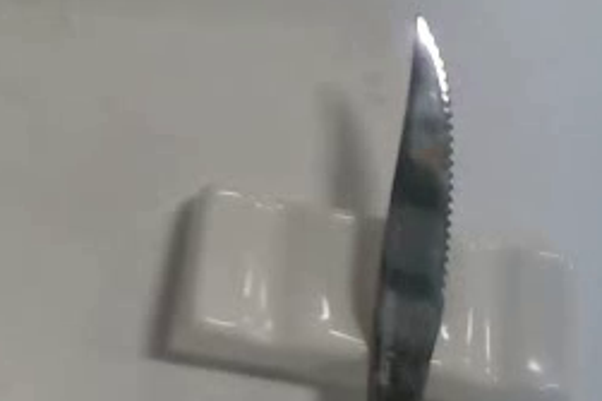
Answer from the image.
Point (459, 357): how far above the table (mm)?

19

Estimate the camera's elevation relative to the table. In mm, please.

361

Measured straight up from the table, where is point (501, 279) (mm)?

16

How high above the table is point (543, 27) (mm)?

0

